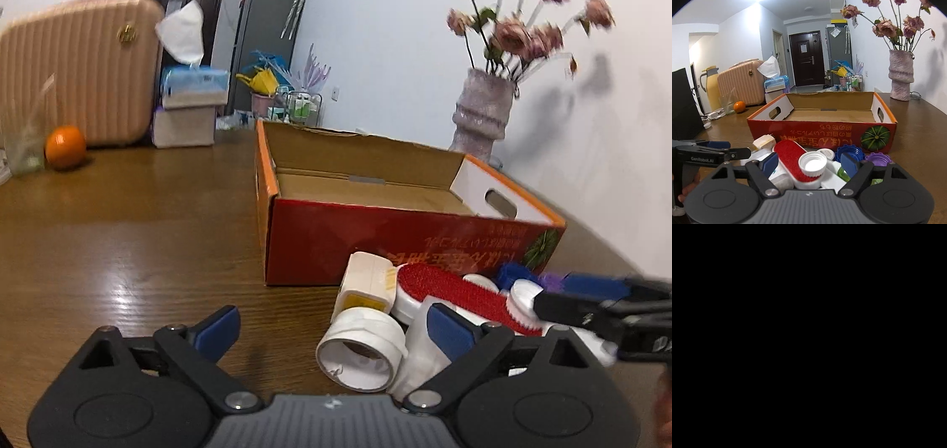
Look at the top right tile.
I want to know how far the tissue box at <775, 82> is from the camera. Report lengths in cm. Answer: 55.8 cm
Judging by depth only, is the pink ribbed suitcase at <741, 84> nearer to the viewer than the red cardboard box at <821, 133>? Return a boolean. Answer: false
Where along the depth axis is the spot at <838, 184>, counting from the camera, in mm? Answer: 160 mm
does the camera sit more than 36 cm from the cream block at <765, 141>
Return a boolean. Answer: false
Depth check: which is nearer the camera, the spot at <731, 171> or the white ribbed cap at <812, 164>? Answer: the spot at <731, 171>
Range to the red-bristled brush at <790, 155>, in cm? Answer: 22.1 cm
